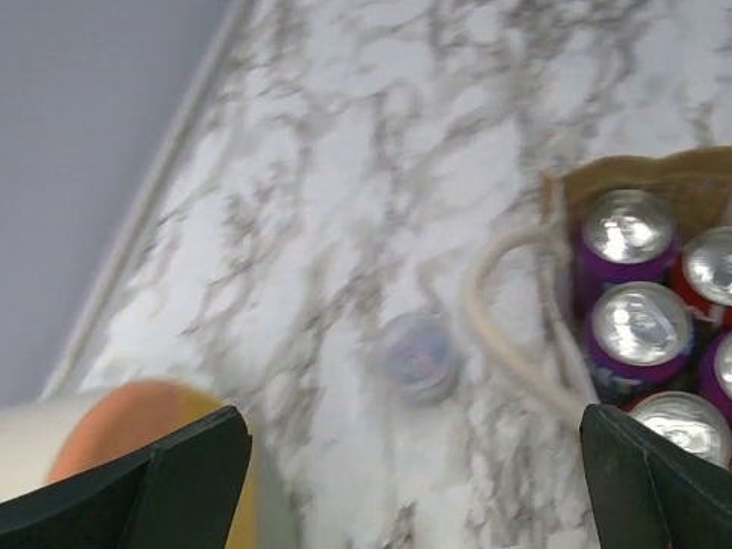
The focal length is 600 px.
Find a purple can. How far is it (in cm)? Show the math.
Pixel: (628, 243)
Endpoints: (576, 262), (671, 220)
Size in the image = √((671 − 576)² + (262 − 220)²) = 104 px
Actual size ≈ 6.4 cm
Depth = focal length × actual size / size in the image = 600 × 6.4 / 104 = 36.9 cm
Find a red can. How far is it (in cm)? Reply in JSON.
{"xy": [728, 271], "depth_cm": 35.8}
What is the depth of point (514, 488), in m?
0.446
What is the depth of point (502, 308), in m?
0.501
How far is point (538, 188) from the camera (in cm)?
53.8
